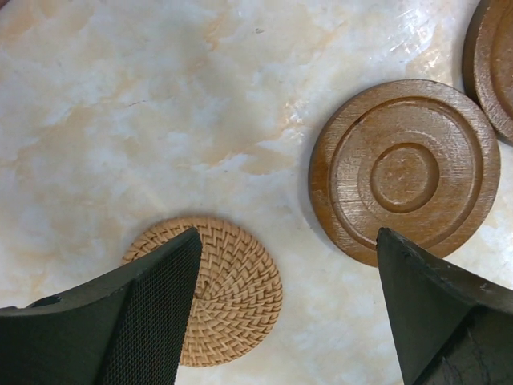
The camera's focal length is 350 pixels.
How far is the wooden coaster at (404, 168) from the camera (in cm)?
19.9
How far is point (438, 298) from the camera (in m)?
0.089
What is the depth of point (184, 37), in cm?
17.8
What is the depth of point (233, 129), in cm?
19.1
